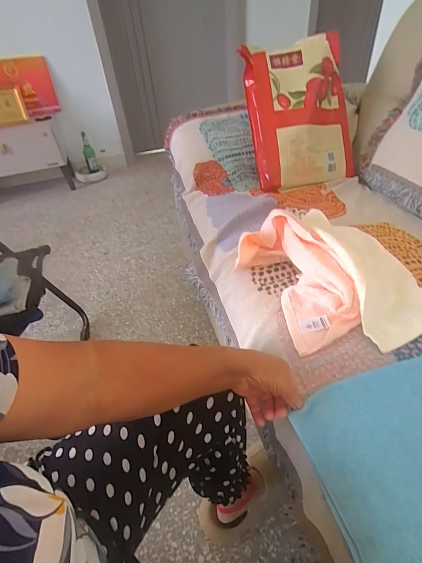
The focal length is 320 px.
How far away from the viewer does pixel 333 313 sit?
0.51m

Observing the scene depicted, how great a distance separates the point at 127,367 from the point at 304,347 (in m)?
0.28

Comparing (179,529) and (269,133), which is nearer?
(179,529)

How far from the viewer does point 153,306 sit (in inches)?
50.18

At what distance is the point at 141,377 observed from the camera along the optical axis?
13.91 inches

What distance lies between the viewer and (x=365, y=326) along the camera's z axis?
0.49 metres

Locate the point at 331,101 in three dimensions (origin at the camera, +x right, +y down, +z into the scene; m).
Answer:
(0.350, -0.510, 0.988)

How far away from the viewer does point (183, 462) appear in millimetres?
424

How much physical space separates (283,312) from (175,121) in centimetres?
87.0

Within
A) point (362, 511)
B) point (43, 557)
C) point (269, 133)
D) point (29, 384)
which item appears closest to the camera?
point (43, 557)

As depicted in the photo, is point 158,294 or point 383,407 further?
point 158,294

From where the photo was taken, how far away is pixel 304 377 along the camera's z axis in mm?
467

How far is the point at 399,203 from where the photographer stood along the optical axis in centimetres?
91.5

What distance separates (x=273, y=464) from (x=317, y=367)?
35.2cm

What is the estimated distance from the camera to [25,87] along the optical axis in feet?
7.16

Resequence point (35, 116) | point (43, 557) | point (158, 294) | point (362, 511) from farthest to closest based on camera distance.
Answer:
point (35, 116) > point (158, 294) > point (362, 511) > point (43, 557)

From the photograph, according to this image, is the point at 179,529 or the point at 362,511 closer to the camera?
the point at 362,511

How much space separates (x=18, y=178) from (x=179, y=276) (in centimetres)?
174.9

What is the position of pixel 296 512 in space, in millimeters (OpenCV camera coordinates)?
(124, 337, 421)

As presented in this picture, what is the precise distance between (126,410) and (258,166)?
2.677 feet

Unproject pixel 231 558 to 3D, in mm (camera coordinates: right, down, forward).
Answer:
(42, 593, 609)

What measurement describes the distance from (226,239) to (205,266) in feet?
0.27

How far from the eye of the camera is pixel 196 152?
3.480 feet
